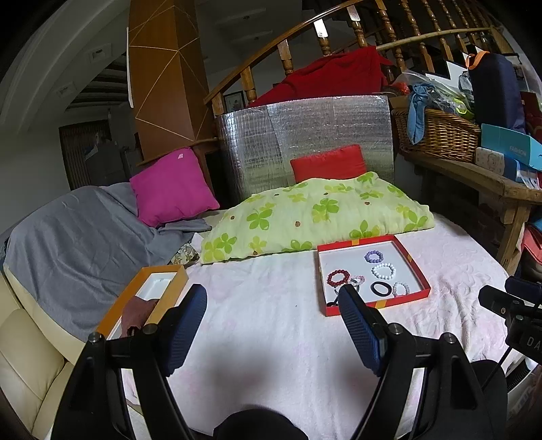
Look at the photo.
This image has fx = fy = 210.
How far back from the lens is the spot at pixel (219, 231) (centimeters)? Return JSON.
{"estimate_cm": 77.0}
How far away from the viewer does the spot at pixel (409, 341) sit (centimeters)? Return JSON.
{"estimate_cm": 6.2}
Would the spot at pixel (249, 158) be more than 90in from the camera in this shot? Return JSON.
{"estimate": false}
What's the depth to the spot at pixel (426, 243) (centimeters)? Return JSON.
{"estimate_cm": 55.9}
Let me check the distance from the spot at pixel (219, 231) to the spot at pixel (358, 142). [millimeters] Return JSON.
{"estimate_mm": 912}
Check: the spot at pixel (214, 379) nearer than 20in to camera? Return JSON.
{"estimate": true}
